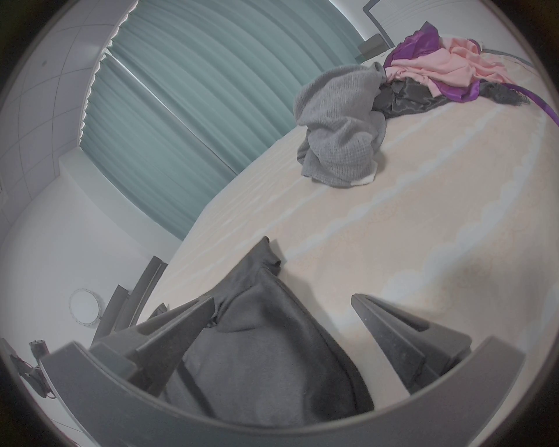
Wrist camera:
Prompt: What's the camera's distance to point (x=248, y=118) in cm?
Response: Approx. 113.1 cm

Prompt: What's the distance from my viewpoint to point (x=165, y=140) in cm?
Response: Approx. 122.5 cm

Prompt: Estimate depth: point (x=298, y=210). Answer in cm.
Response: Approx. 20.0 cm

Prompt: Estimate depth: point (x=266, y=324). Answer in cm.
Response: Approx. 10.3 cm

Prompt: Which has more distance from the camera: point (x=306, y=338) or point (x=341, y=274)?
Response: Point (x=341, y=274)

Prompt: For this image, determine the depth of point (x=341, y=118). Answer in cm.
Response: Approx. 13.1 cm

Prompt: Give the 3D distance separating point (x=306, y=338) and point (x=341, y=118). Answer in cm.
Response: Approx. 19.4 cm

